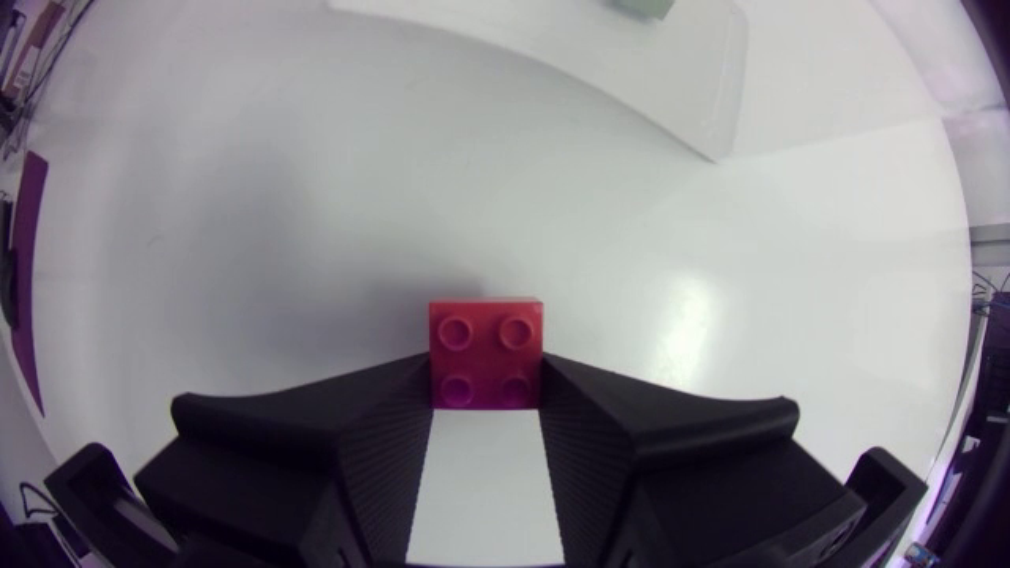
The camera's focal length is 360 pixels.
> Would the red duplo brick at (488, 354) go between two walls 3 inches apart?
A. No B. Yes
B. Yes
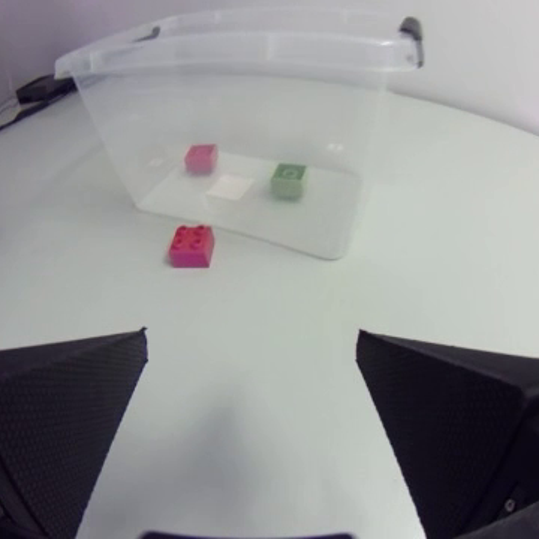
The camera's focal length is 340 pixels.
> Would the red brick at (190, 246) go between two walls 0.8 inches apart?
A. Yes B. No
B. No
